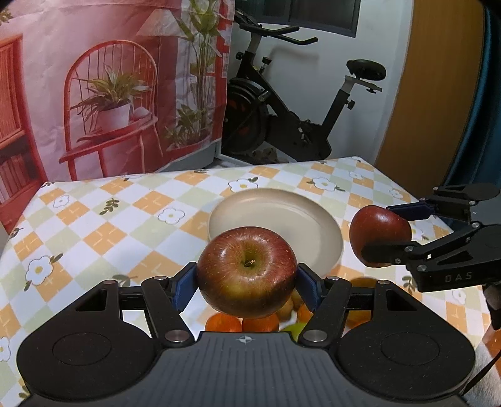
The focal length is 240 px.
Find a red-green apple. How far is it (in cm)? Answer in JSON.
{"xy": [247, 272], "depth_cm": 12.5}
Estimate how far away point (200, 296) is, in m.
0.258
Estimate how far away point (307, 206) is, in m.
0.388
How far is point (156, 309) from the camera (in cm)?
7.4
